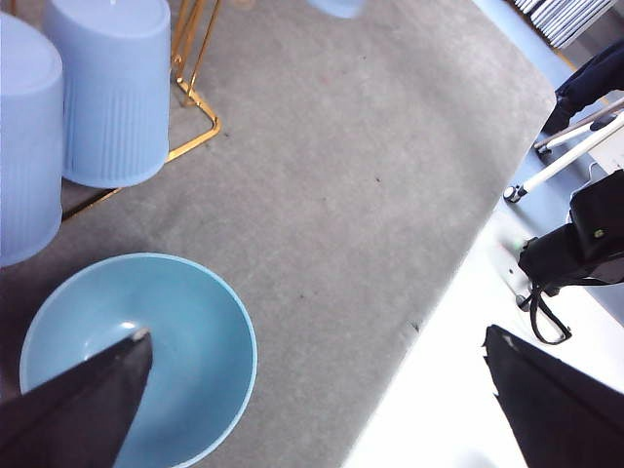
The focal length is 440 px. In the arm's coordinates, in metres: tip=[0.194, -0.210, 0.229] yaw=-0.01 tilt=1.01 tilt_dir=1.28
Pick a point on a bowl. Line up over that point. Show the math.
Bowl: at (200, 382)
Where the gripper would land: (205, 436)
Offset right in the picture ≈ -0.002 m
Offset up in the picture ≈ 0.036 m
Picture right, in the arm's axes = (cos(yaw), sin(yaw)) = (cos(-0.01), sin(-0.01)) = (1.000, -0.010)
Picture up, in the arm's axes = (-sin(yaw), cos(yaw)) = (0.010, 1.000)
Move = offset right * picture right + offset up * picture up = -0.002 * (1.000, -0.010) + 0.036 * (0.010, 1.000) = (-0.002, 0.036) m
Goal = tip + move = (0.194, -0.210) + (-0.002, 0.036) = (0.192, -0.174) m
Length of the move = sqrt((-0.002)^2 + 0.036^2) = 0.036 m
Lined up before moving (within 0.02 m)? 0.036 >= 0.02, so no
